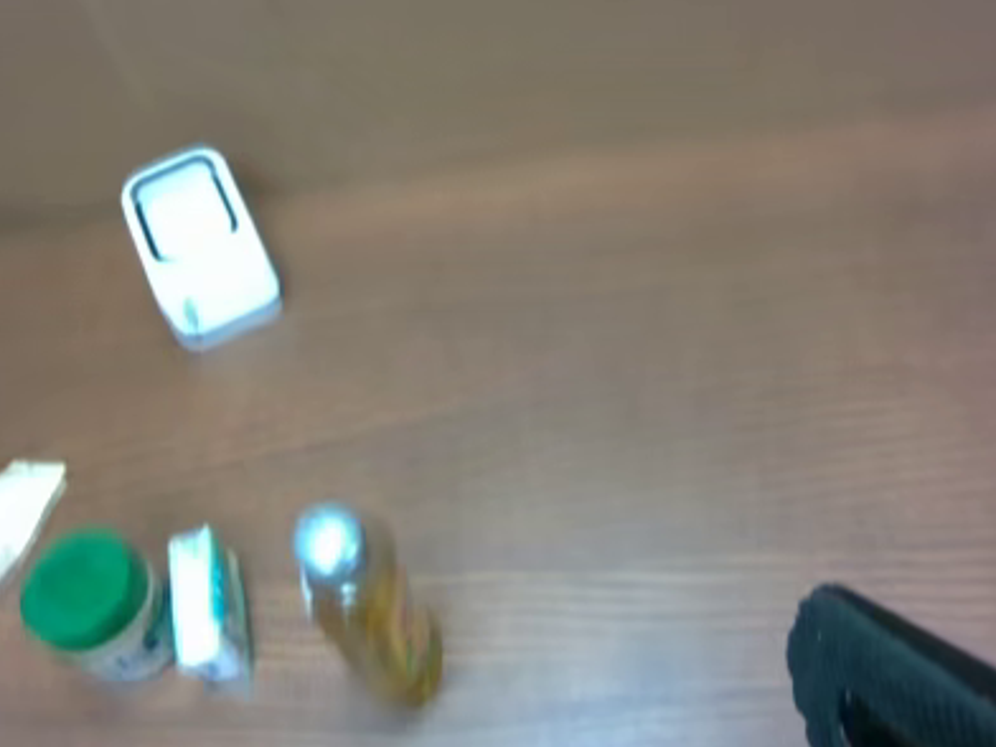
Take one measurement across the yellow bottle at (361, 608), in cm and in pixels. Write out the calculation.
Actual span ≈ 4.5 cm
Endpoints: (324, 629), (408, 583)
Span in the image = √((408 − 324)² + (629 − 583)²) = 96 px
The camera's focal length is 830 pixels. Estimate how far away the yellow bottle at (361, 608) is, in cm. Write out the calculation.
Distance from the camera = focal length × actual span ÷ span in the image = 830 × 4.5 ÷ 96 = 38.9 cm
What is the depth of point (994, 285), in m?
0.542
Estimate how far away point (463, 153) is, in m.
0.723
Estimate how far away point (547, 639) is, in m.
0.461
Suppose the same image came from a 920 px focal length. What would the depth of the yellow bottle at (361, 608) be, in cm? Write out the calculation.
Distance from the camera = focal length × actual span ÷ span in the image = 920 × 4.5 ÷ 96 = 43.1 cm
